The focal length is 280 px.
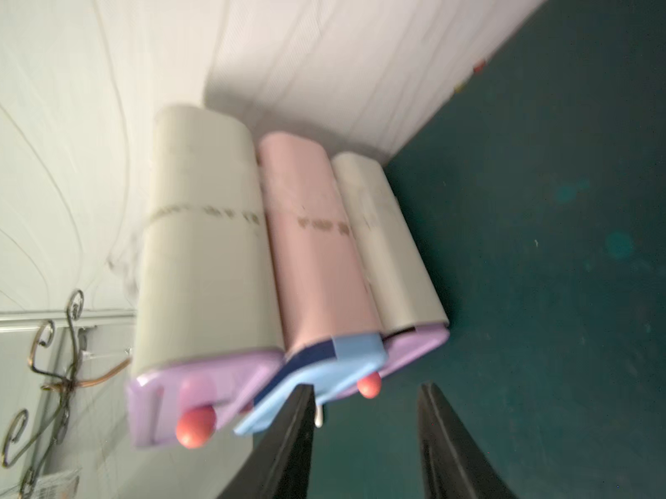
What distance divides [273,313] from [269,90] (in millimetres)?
196

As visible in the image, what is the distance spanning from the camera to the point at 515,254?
0.671 ft

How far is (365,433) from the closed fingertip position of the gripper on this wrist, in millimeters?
281

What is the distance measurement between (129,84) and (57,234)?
276 millimetres

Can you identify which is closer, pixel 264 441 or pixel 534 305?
pixel 264 441

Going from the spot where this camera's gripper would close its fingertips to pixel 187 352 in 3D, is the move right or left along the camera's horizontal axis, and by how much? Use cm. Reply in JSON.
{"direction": "left", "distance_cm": 8.3}

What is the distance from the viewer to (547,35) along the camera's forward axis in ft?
0.67

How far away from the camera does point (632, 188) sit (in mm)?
152

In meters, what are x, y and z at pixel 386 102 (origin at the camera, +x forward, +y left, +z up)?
(0.296, -0.059, 0.147)

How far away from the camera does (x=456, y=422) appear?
0.07 m

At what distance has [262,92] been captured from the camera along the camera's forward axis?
264mm

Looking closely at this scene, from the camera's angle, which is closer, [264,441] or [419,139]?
[264,441]

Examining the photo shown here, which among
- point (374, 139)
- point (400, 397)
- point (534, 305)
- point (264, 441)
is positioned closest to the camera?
point (264, 441)

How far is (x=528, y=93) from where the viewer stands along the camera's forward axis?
0.691ft

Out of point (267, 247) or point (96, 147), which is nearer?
point (267, 247)

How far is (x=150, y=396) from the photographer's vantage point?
154 millimetres

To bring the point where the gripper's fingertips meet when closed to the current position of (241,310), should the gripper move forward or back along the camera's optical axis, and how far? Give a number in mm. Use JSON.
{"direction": "forward", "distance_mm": 72}

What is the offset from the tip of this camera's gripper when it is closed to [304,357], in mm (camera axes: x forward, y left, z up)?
(82, 28, -12)

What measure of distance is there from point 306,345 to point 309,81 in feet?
0.72

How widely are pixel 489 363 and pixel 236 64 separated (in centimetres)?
30.8

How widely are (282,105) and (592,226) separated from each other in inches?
10.57

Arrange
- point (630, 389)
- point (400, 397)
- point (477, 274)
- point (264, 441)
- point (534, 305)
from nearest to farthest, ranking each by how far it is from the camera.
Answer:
point (264, 441), point (630, 389), point (534, 305), point (477, 274), point (400, 397)

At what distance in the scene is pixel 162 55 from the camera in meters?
0.23

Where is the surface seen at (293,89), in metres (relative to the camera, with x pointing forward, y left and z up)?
(0.266, 0.036, 0.141)

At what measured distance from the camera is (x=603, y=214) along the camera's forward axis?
162 millimetres

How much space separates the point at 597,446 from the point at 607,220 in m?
0.12

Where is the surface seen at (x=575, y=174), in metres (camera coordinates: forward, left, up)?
(0.177, -0.164, 0.047)
